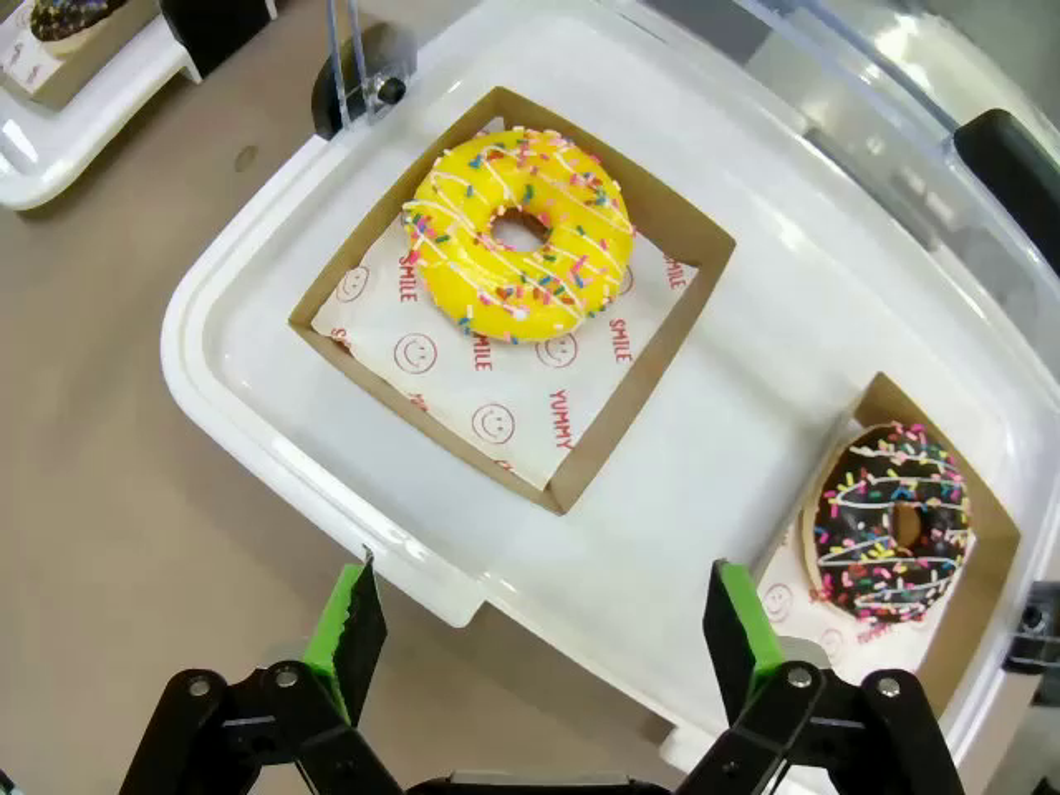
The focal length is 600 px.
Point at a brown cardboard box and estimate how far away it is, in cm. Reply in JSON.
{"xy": [660, 214], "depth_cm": 25.5}
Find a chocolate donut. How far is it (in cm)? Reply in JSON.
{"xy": [885, 529], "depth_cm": 22.6}
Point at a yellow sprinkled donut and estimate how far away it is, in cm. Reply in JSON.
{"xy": [505, 293], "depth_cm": 22.5}
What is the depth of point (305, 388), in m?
0.236
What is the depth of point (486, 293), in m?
0.225
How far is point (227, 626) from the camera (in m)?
0.227
